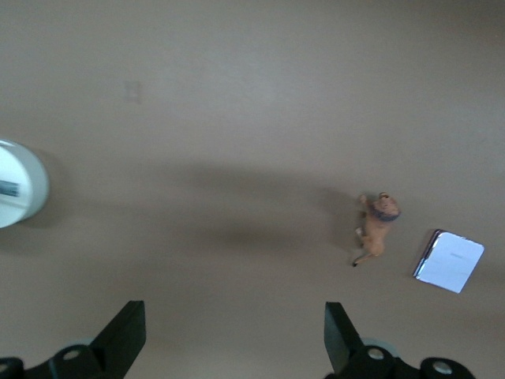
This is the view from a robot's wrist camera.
### How far should I advance the hand so its fingertips are level with the white round stand @ <24, 175>? In millimetres, please. Digits only.
236

### Shift the hand to face the white round stand @ <24, 175>: how much over and up or down? In millimetres, please. Digits only. Positive means right and down.
(-290, -64)

